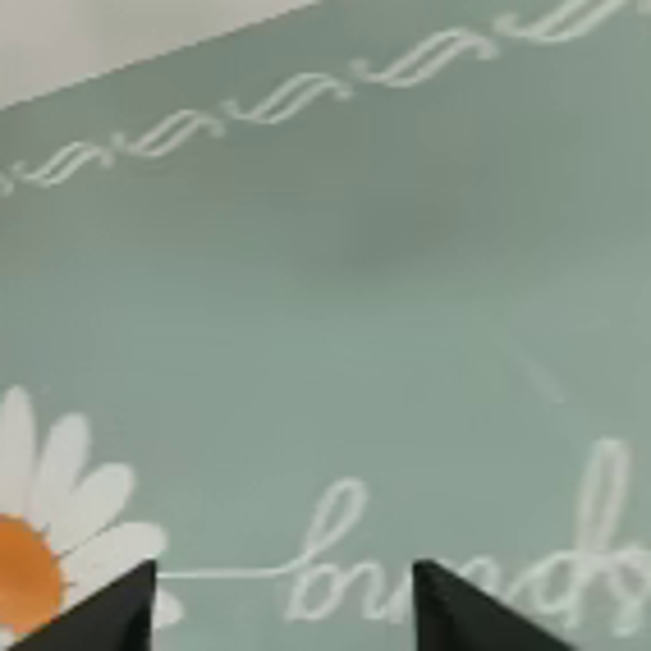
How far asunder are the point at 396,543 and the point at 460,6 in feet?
0.423

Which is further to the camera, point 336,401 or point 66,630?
point 336,401

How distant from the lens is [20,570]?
32.1 centimetres

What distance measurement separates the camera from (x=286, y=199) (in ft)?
0.875

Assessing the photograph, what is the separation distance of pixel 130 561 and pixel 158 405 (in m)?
0.049

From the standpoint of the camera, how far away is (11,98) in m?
0.300

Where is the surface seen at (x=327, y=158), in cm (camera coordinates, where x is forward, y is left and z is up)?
(26.1, 0.0, 4.1)

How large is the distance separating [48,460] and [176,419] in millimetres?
50

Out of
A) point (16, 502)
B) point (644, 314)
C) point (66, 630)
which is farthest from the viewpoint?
point (16, 502)

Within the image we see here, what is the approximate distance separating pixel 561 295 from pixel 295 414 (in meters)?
0.075

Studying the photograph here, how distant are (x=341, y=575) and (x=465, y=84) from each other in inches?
4.96

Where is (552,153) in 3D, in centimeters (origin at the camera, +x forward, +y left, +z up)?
(23.8, -5.0, 3.8)

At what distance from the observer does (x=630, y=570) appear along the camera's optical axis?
0.776 feet

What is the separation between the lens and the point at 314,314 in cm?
26.7

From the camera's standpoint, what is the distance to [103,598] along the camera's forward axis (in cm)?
16.9

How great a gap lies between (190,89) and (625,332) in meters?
0.125

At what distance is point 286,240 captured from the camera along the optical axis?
0.268 m

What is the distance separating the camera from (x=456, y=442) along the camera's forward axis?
0.834 ft

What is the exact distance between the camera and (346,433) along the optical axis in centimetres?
26.7

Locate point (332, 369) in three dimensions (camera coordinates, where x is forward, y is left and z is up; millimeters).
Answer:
(267, -2, -11)

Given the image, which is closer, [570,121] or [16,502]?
[570,121]

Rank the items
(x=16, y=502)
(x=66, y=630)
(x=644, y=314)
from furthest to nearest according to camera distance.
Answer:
(x=16, y=502), (x=644, y=314), (x=66, y=630)

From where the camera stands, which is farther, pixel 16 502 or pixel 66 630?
pixel 16 502
